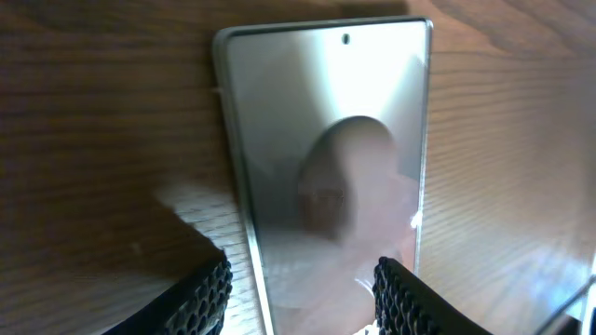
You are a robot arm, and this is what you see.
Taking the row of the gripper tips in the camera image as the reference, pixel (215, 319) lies below it.
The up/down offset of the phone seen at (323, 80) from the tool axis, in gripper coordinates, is 6 centimetres up.
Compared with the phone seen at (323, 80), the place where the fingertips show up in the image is lower.
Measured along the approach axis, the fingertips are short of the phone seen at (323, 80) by 2 centimetres.
